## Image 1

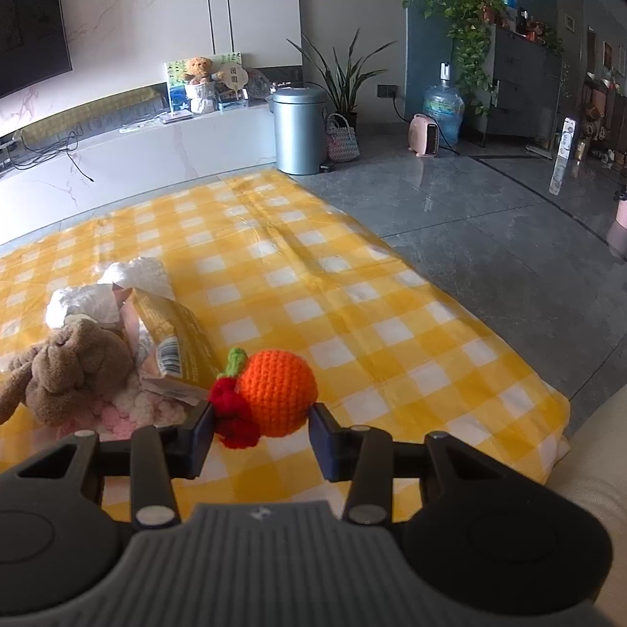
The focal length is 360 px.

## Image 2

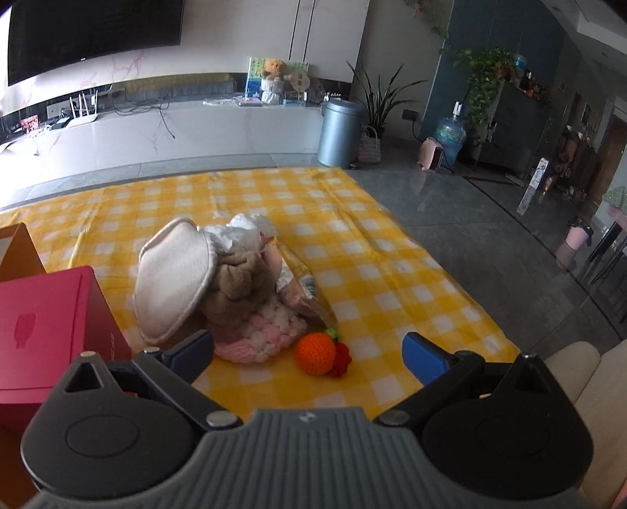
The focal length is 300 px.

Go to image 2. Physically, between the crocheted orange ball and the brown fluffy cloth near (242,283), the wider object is the brown fluffy cloth.
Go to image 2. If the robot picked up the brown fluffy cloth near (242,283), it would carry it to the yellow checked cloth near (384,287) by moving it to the right in the frame.
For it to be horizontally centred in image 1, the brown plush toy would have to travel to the right.
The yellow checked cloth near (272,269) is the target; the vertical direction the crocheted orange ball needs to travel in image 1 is up.
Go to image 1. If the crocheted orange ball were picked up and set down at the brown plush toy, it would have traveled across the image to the left.
